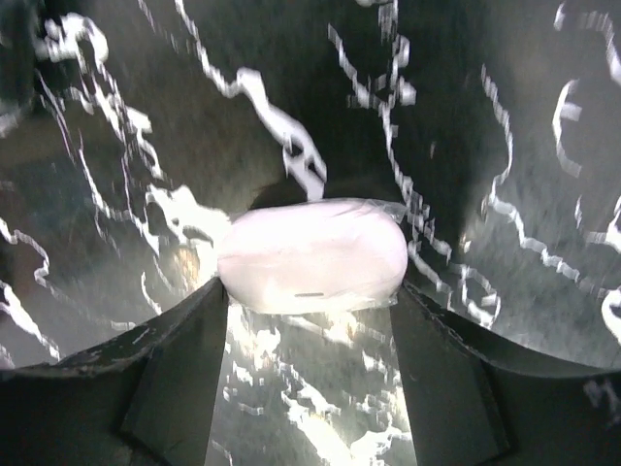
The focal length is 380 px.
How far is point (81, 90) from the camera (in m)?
0.142
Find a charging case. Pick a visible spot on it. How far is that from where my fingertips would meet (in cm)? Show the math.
Where the fingertips would meet: at (309, 286), depth ≈ 14.9 cm
Charging case: at (326, 256), depth ≈ 12.0 cm
Ahead = object depth − fingertip depth = 12.0 − 14.9 = -2.9 cm
Right of the fingertips ≈ 0.6 cm
Down from the fingertips ≈ -1.3 cm
Distance = √(ahead² + right² + down²) = √((-2.9)² + 0.6² + (-1.3)²) = 3.2 cm
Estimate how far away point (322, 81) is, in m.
0.125
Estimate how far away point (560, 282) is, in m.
0.139
